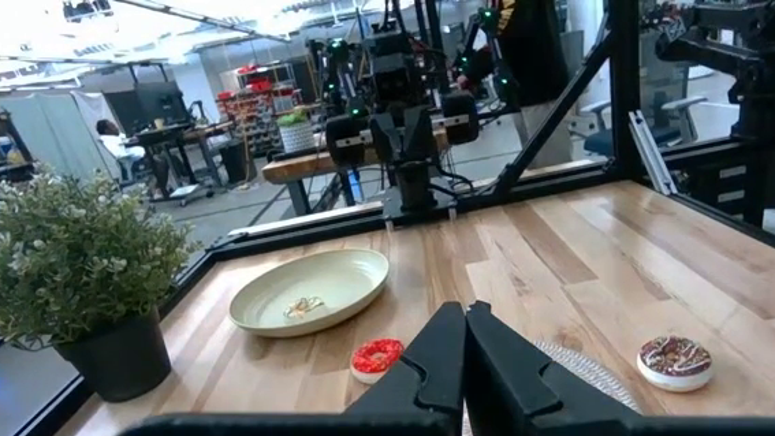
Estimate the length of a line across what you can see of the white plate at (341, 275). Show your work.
Actual size ~ 19.5 cm
Opposite edges: (233, 319), (387, 268)
Apparent size = sqrt((387 - 233)**2 + (319 - 268)**2) = 162 px
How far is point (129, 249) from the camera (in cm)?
39.4
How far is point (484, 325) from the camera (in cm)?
9.2
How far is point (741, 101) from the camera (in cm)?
79.6
